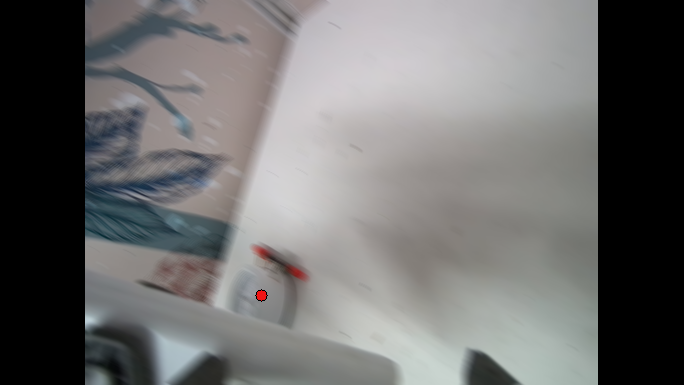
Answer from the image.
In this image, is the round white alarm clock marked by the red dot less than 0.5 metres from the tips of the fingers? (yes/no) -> yes
